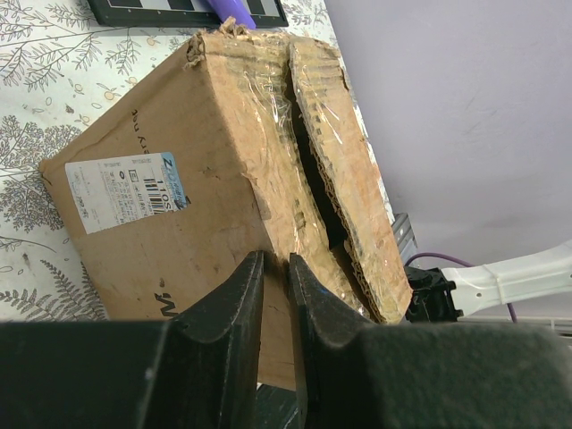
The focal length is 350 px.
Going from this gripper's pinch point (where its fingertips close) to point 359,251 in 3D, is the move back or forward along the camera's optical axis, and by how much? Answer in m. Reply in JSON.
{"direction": "forward", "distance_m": 0.029}

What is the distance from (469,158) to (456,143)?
0.134 ft

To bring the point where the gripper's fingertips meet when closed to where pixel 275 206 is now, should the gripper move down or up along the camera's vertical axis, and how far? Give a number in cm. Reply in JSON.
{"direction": "up", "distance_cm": 2.2}

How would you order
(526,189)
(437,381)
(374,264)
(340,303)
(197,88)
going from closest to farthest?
(437,381) → (340,303) → (197,88) → (374,264) → (526,189)

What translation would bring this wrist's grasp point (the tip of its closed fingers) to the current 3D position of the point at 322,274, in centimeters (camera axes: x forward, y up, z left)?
(1.4, -0.9, -2.1)

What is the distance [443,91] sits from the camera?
68.6cm

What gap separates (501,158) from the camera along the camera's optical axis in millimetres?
676

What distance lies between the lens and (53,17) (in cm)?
29.6

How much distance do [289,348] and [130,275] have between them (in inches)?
4.86

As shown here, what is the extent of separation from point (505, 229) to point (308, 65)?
718 mm

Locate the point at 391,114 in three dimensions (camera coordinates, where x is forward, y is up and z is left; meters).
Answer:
(0.755, 0.222, -0.242)

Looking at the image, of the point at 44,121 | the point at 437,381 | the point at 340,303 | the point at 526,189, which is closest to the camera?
the point at 437,381

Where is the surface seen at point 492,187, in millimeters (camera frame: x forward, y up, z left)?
(703, 62, -431)

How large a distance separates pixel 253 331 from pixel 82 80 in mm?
312

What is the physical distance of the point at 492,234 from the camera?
2.425 ft

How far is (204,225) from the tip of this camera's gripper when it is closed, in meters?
0.04

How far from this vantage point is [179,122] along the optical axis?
0.14 metres

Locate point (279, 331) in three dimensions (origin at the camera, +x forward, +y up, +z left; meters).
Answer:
(0.154, -0.050, 0.000)

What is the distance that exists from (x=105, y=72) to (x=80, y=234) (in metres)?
0.16

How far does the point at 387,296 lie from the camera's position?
0.20 meters

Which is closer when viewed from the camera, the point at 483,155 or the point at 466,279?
the point at 466,279

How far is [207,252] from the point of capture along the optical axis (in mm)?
163

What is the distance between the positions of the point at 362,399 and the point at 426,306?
53.8 cm

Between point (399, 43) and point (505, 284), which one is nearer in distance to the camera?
point (505, 284)

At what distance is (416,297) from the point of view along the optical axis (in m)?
0.52

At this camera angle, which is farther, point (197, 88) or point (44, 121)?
point (44, 121)

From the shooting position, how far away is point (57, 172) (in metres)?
0.24
